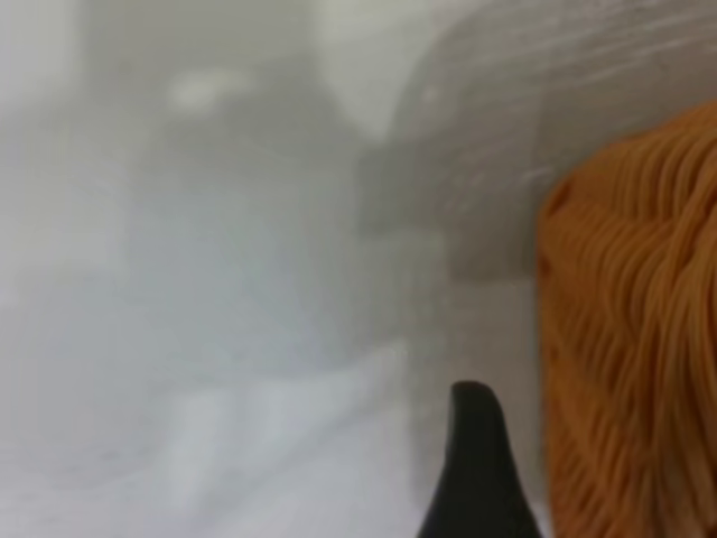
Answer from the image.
### Range to point [422, 130]? Report lengths in centimeters. Round it. Number only.
15

### Say the depth of point [137, 516]. Report lengths in centimeters. Round it. Number only.
16

### Between point [280, 491] and point [35, 358], what's the distance? Report lengths in centimeters. Round it. Number only.
6

### Could you estimate how far point [280, 491] is from the camera? Report lengths in centimeters. Round it. Number only.
16

### At what distance from the camera does point [35, 358] appear? Report lengths in centimeters. Round it. Number only.
14

### Depth estimate for point [173, 332], please. Report lengths in centimeters. Round it. Number only.
14

